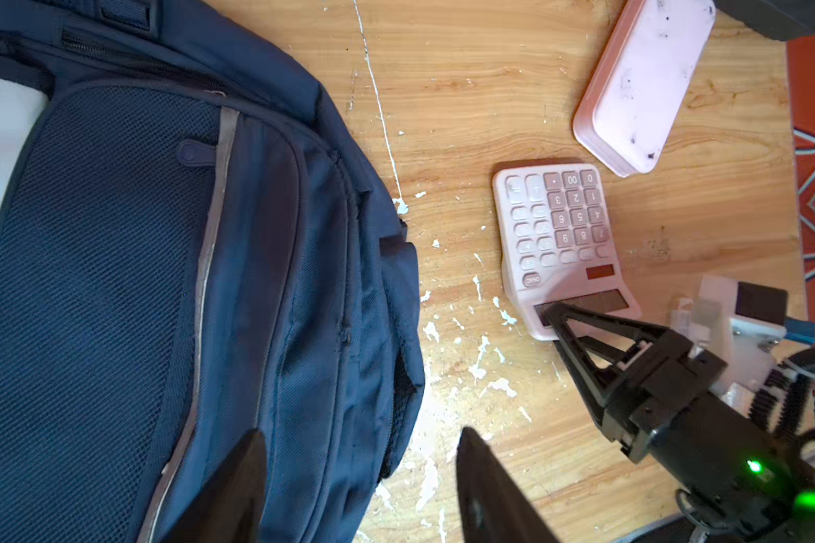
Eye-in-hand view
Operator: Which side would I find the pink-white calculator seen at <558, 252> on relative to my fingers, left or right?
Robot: The pink-white calculator seen at <558, 252> is positioned to the gripper's right.
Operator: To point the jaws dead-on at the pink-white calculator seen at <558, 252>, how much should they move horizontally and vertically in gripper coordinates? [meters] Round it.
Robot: To center the pink-white calculator seen at <558, 252> on the tool axis, the gripper moves 0.19 m to the right and 0.06 m down.
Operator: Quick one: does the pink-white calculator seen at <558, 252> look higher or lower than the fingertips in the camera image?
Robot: The pink-white calculator seen at <558, 252> is higher in the camera image.
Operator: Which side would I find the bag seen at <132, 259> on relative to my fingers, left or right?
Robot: The bag seen at <132, 259> is positioned to the gripper's left.
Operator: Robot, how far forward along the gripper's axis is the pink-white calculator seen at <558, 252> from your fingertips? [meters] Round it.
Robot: The along-axis distance from the fingertips to the pink-white calculator seen at <558, 252> works out to 0.23 m.
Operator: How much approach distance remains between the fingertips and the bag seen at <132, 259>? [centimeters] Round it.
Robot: Along the gripper's pointing direction, the bag seen at <132, 259> lies ahead of the fingertips by 10 cm.
